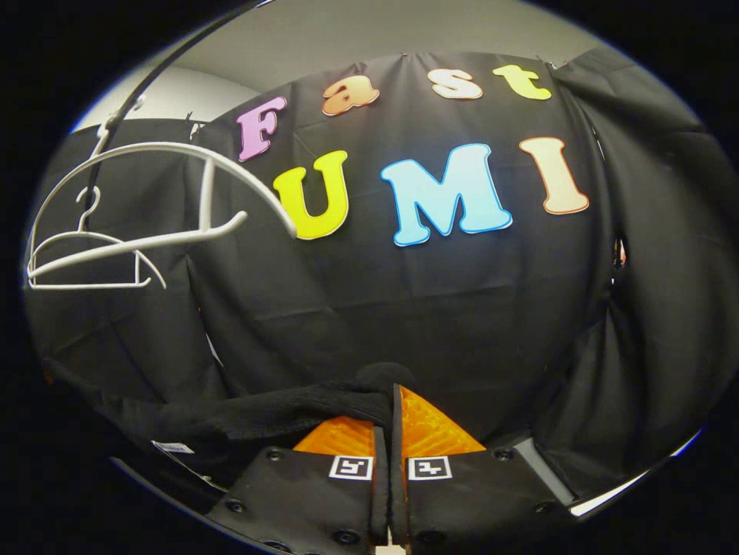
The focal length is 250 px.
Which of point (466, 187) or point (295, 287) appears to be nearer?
point (466, 187)

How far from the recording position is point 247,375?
0.850 m

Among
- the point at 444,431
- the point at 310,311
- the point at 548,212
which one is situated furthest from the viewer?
the point at 310,311

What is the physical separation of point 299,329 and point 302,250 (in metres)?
0.290

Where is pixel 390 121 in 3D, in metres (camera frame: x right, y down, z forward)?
(0.058, -0.594, 0.672)

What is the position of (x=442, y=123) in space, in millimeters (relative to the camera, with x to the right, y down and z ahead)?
(220, -564, 624)

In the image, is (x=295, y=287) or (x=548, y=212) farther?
(x=295, y=287)

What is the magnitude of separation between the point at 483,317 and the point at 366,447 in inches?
26.05

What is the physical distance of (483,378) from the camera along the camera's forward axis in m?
0.657

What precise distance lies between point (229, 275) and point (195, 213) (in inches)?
16.52

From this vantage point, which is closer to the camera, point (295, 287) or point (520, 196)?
point (520, 196)

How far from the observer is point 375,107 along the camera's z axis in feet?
2.231

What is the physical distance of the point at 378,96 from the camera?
0.667 meters

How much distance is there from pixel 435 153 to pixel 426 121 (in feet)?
0.488

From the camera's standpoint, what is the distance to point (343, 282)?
0.743 meters

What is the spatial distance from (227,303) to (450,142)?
1.011 m

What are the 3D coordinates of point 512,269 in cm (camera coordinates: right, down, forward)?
(40.5, -2.9, 61.8)

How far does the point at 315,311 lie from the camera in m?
0.764

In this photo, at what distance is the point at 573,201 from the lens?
1.727 feet

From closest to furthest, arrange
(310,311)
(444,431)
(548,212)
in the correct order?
1. (444,431)
2. (548,212)
3. (310,311)

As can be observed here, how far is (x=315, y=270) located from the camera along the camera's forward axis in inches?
29.98

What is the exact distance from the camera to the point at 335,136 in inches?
29.24

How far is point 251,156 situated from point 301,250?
0.561 metres
